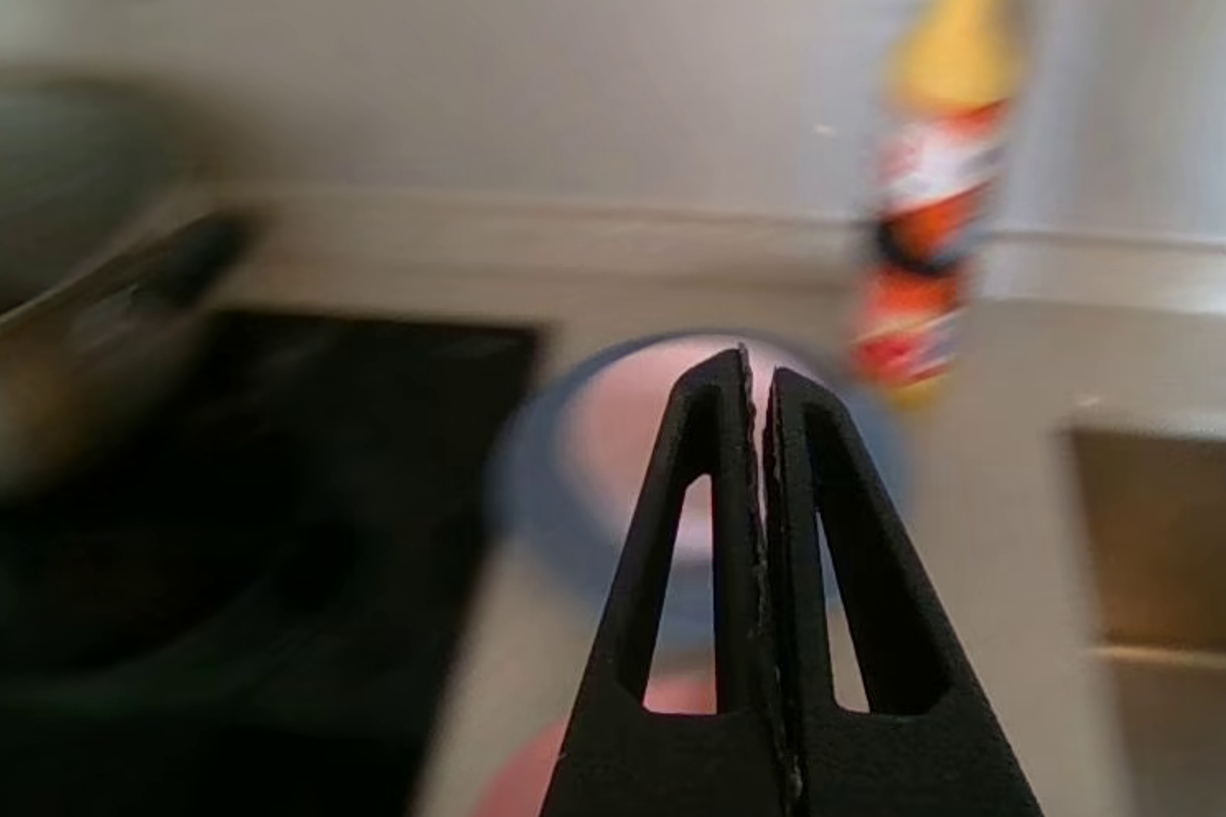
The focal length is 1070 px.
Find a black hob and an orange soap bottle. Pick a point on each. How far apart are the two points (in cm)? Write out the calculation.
Black hob: pixel (71, 766), depth ≈ 46.6 cm
Orange soap bottle: pixel (958, 66), depth ≈ 43.1 cm
Offset across the image ≈ 48.1 cm
Depth offset = 46.6 - 43.1 = 3.5 cm
Straight-line distance = √(offset across the image² + depth offset²) = √(48.1² + 3.5²) = 48.2 cm
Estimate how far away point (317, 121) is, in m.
0.626
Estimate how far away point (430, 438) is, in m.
0.590
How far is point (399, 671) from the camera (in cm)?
49.3
